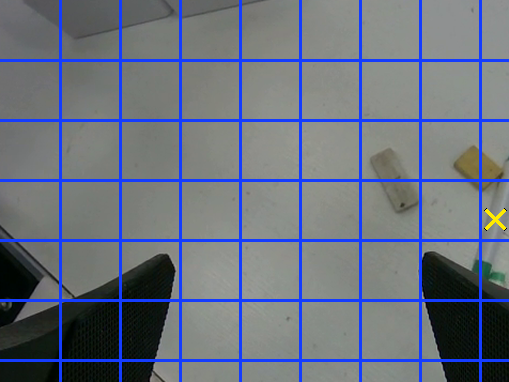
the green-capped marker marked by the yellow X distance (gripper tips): 24.5cm
